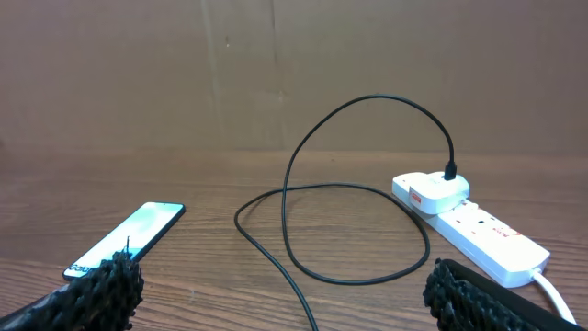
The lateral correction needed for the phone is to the left.
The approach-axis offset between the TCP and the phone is 26.9 cm.
